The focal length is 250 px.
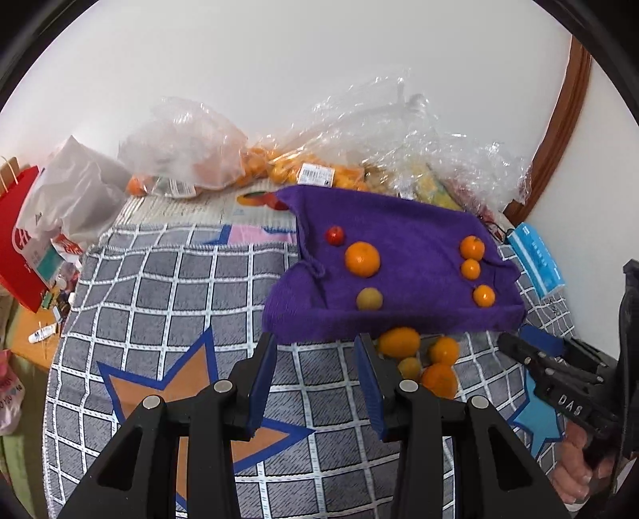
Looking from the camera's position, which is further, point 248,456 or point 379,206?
point 379,206

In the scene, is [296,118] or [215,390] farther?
[296,118]

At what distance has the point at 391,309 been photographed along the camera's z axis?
0.261 meters

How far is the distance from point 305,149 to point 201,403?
1.261 ft

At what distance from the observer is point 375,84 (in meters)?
0.270

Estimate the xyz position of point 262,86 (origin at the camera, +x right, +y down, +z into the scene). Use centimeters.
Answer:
(-8.9, -32.2, 31.5)

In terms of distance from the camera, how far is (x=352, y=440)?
0.170 meters

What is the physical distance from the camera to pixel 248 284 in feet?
0.814

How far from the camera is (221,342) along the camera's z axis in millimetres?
205

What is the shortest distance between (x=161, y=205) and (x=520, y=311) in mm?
556

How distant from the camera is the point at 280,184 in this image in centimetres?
38.9

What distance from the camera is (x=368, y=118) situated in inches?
13.46

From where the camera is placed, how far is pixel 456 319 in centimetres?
23.9

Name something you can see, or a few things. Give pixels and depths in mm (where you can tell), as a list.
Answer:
- red paper bag (24, 239)
- small red fruit (334, 235): 297 mm
- yellow-green fruit (368, 299): 239 mm
- blue tissue pack (537, 259)
- purple towel (403, 223): 368 mm

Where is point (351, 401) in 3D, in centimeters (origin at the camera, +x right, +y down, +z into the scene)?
(3.2, 10.8, 19.4)

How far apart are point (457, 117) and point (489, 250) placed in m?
0.296

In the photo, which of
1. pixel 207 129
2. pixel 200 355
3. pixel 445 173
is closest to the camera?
pixel 200 355

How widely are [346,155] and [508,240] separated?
15.34 inches
